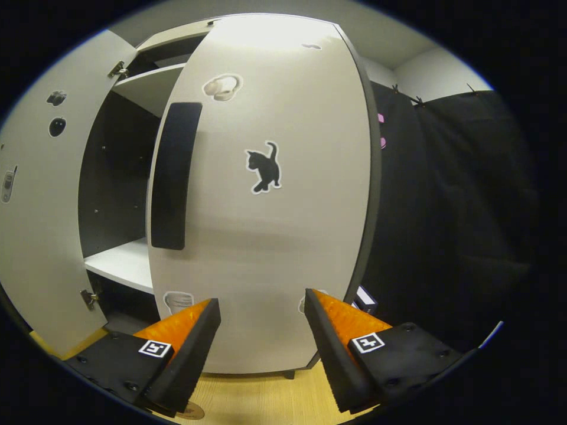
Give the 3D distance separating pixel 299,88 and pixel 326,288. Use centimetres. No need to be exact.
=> They're about 28 cm apart.
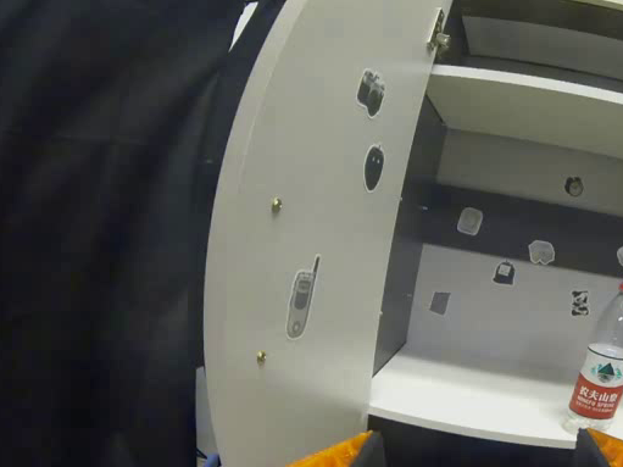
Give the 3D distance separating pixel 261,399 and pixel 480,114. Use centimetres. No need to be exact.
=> They're about 52 cm apart.
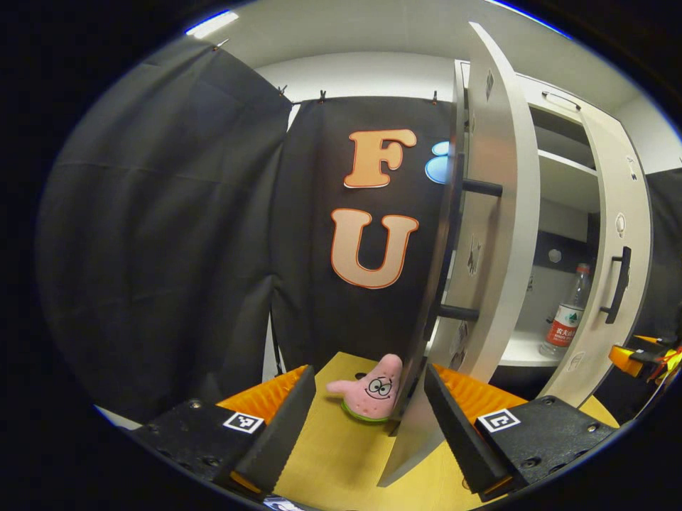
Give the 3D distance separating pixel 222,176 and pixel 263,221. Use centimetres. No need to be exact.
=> They're about 26 cm apart.
